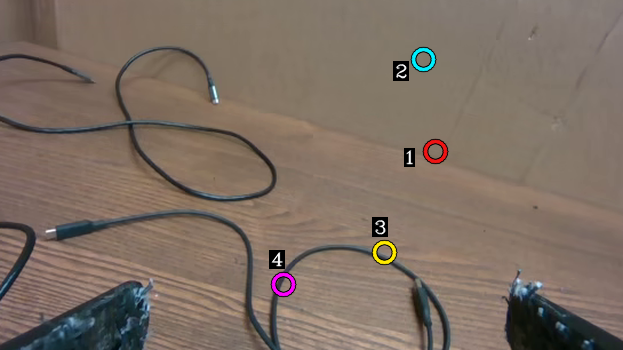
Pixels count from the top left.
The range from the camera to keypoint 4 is 320 millimetres.
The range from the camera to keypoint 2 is 555 millimetres.
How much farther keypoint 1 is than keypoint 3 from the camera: 235 millimetres.
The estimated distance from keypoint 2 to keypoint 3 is 322 millimetres.
